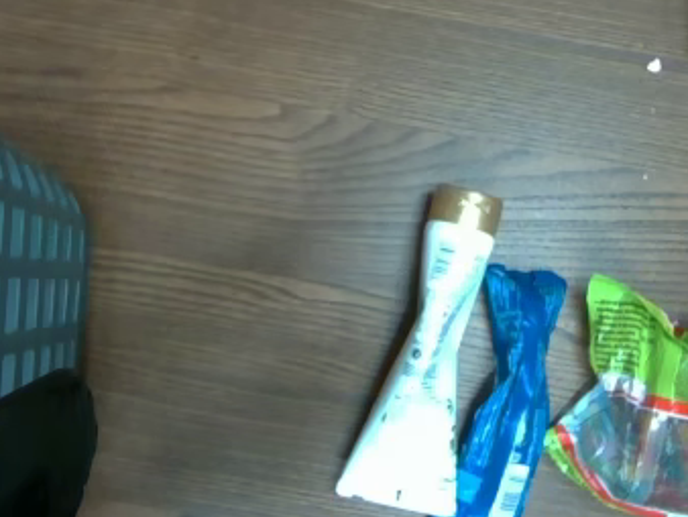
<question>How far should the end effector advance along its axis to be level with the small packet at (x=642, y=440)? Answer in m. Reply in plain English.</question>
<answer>Along where the gripper points, the separation between its tips and the small packet at (x=642, y=440) is 0.23 m.</answer>
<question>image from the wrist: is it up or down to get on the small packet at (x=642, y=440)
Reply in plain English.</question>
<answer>To point right at the small packet at (x=642, y=440), the image-frame shift for the gripper is down.</answer>
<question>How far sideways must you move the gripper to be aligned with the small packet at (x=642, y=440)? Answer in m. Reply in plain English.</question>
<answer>To line the gripper up with the small packet at (x=642, y=440), it needs to move 0.14 m to the right.</answer>
